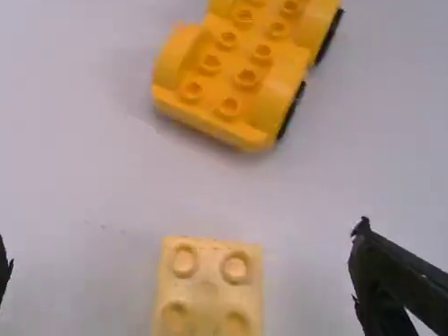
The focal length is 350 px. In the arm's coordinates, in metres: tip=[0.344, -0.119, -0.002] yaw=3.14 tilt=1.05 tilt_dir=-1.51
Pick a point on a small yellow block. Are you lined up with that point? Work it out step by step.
Small yellow block: pixel (208, 291)
Where the gripper would land if it went straight down: (185, 263)
Gap right in the image: about 0.007 m
Gap up in the image: about -0.008 m
Image right, in the arm's axes = (cos(yaw), sin(yaw)) = (cos(3.14), sin(3.14)) = (-1.000, 0.002)
Image up, in the arm's axes = (-sin(yaw), cos(yaw)) = (-0.002, -1.000)
Move = gap right * image right + gap up * image up = 0.007 * (-1.000, 0.002) + (-0.008) * (-0.002, -1.000) = (-0.007, 0.008) m
New position = tip + move = (0.344, -0.119) + (-0.007, 0.008) = (0.337, -0.111) m
Length of the move = sqrt((-0.007)^2 + 0.008^2) = 0.011 m
Lined up (within 0.02 m)? 0.011 < 0.02, so yes
